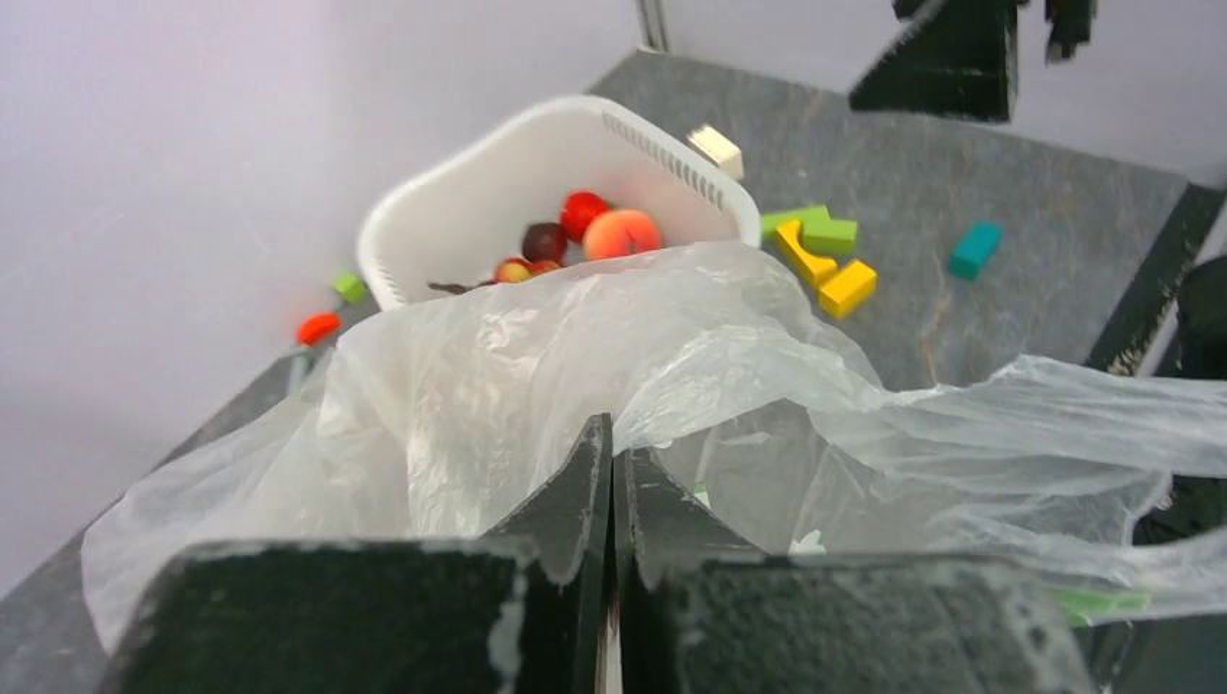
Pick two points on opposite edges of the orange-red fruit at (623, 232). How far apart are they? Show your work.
True size ≈ 7.4 cm
Edge pixels: (583, 240), (656, 226)
Size in the image = √((656 - 583)² + (240 - 226)²) = 74 px
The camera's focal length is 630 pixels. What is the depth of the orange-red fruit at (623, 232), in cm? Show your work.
Depth = focal length · true size / size in the image = 630 · 7.4 / 74 = 63.0 cm
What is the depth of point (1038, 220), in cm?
59.9
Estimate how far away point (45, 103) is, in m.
0.507
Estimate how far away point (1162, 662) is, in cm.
38.5
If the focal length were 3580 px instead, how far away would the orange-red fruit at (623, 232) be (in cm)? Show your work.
Depth = focal length · true size / size in the image = 3580 · 7.4 / 74 = 358.0 cm
